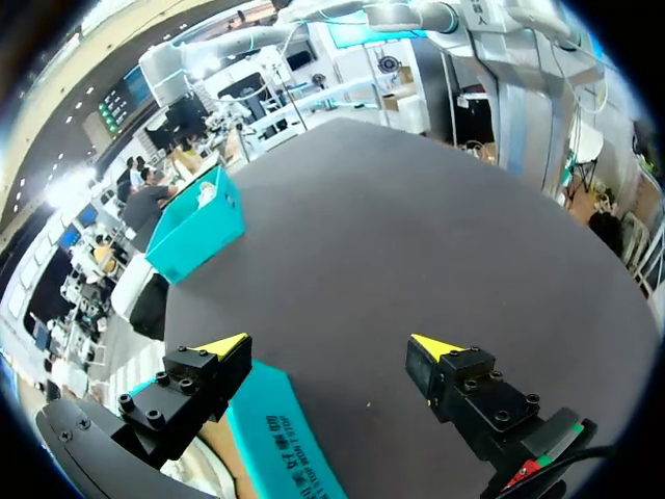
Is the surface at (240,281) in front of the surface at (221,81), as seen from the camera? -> Yes
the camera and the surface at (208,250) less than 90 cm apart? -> Yes
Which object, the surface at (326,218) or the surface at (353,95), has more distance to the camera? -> The surface at (353,95)
